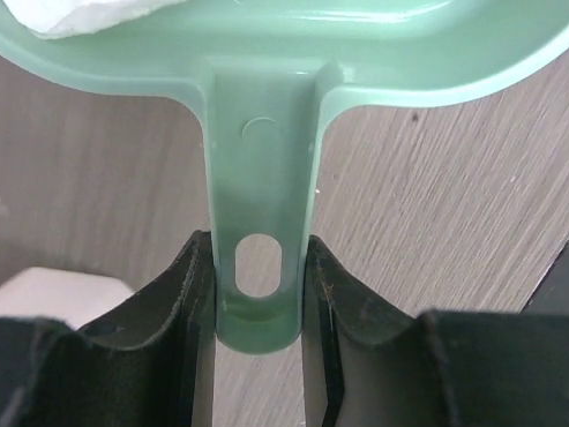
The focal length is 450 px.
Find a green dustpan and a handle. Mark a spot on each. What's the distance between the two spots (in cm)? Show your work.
Green dustpan: at (442, 8), depth ~ 10.5 cm
Handle: at (262, 132), depth ~ 10.0 cm
Gap across the image ~ 5.1 cm
Depth gap = 10.5 - 10.0 = 0.5 cm
Total distance = sqrt(gap across the image**2 + depth gap**2) = sqrt(5.1**2 + 0.5**2) = 5.1 cm
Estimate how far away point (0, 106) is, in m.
0.28
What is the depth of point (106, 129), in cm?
28.0
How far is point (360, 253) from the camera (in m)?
0.31
